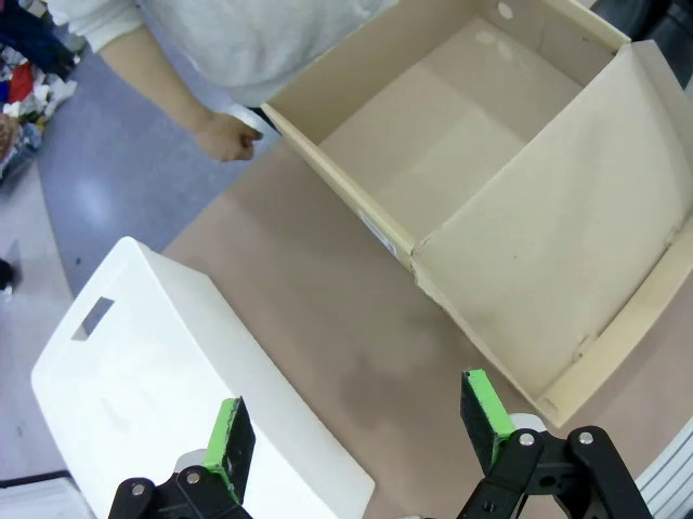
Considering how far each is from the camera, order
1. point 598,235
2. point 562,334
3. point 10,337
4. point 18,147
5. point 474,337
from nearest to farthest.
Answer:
point 474,337 → point 598,235 → point 562,334 → point 10,337 → point 18,147

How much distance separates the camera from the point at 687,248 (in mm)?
316

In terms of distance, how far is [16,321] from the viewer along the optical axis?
1.908 meters

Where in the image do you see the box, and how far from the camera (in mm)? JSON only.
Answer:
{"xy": [564, 238], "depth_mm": 307}

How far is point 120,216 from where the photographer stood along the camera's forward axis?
182.0 centimetres

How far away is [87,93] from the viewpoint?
2.185 m

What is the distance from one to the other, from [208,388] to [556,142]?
42.4 centimetres

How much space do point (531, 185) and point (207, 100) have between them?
193.8 cm

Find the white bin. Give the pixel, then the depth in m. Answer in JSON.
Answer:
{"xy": [162, 378], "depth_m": 0.405}

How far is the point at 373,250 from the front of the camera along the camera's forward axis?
0.431 metres

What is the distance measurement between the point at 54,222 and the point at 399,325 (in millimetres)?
2506

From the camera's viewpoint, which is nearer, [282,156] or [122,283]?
[122,283]

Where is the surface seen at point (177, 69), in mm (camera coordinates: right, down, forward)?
(-995, -1149, 1955)

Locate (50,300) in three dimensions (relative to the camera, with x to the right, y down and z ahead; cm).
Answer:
(-174.5, 20.1, 184.4)

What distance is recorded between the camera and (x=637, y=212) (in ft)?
1.035

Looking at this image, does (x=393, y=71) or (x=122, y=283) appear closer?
(x=122, y=283)

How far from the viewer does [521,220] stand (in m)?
0.293

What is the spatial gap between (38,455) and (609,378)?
2767 millimetres

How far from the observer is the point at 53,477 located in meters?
1.606
